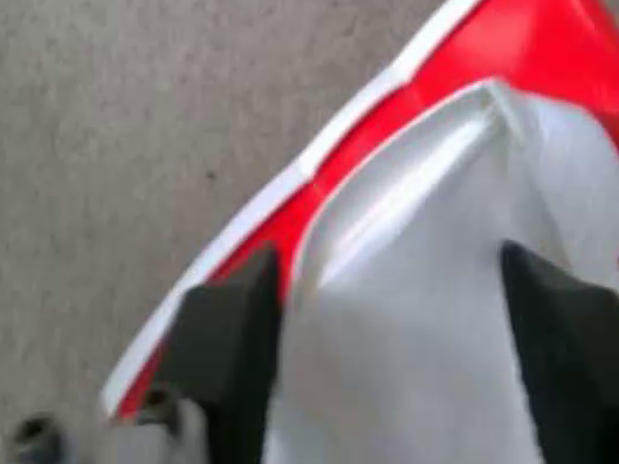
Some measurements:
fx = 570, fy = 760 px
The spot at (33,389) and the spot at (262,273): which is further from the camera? spot at (33,389)
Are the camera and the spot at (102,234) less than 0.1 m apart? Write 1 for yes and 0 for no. 0
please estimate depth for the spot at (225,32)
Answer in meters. 0.189
